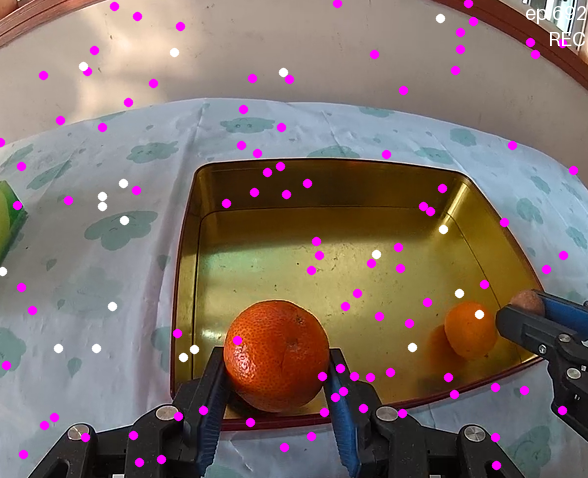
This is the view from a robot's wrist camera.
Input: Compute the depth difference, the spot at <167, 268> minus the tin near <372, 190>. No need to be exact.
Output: -5 centimeters
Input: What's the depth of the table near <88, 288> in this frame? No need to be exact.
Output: 19 centimeters
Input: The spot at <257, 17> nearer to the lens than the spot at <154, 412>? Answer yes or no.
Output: No
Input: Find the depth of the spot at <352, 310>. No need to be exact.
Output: 19 centimeters
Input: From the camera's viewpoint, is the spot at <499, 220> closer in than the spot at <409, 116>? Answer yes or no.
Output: Yes
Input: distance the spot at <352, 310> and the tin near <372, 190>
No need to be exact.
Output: 11 centimeters
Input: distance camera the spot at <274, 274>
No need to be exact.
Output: 21 centimeters
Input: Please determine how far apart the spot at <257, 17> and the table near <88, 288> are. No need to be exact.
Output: 49 centimeters
